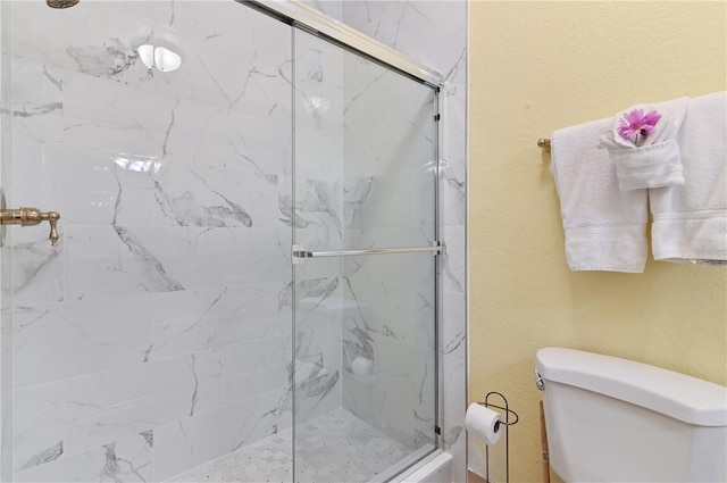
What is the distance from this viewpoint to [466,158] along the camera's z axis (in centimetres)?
141

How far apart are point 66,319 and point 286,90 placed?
1343 mm

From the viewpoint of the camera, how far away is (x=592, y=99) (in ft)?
3.58

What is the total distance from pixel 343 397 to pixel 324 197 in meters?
0.71

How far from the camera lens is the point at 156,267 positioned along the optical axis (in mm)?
1467

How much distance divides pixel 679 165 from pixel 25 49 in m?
1.94

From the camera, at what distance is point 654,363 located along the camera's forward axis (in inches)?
39.0

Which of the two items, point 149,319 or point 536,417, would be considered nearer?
point 536,417

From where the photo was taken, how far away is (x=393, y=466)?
4.42 feet

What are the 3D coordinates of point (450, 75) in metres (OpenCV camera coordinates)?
(0.35, -0.67, 1.44)

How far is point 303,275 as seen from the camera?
109 cm

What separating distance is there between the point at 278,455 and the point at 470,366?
98cm

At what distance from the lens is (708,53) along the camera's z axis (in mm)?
910

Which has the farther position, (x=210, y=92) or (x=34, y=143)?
(x=210, y=92)

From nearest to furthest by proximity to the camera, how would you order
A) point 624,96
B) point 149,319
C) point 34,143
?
1. point 624,96
2. point 34,143
3. point 149,319

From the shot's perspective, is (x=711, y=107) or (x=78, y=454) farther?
(x=78, y=454)

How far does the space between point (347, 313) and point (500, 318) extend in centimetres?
56

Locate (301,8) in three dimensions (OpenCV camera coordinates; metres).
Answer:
(-0.18, -0.68, 1.05)

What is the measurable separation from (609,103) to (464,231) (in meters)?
0.60

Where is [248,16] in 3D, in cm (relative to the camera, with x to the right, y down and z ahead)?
(-54, -106, 170)

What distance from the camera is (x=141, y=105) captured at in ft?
4.66

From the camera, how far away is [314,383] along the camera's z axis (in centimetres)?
116

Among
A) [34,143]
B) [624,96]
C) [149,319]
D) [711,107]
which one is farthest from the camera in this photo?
[149,319]
